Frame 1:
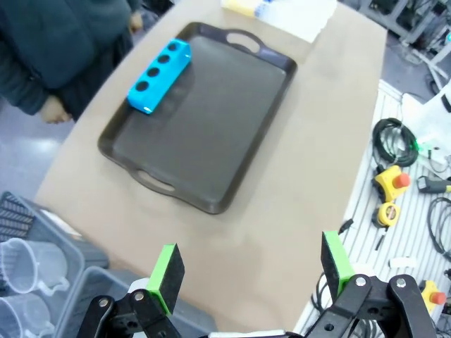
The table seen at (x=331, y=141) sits 519 mm from the camera.
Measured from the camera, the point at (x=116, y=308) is 90 mm away.
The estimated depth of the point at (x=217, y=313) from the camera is 417 mm.
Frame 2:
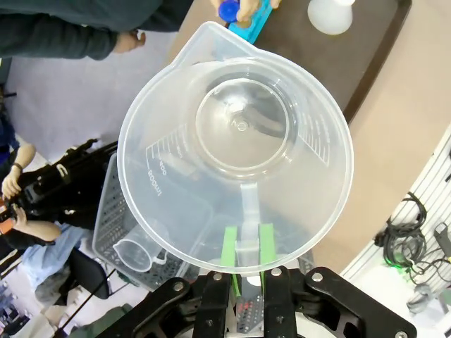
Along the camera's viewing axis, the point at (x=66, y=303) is 1621 mm out.
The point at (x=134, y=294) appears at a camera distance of 1932 mm.
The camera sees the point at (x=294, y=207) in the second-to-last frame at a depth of 477 mm.
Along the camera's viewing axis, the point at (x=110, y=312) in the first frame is 85 mm out.
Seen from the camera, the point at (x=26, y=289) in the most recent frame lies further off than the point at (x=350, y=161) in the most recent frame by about 1946 mm.
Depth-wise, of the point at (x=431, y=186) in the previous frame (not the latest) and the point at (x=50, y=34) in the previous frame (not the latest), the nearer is the point at (x=50, y=34) in the previous frame (not the latest).
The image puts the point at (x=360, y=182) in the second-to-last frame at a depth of 636 mm.
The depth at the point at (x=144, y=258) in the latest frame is 591 mm.
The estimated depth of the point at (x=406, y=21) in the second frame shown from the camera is 349 mm.
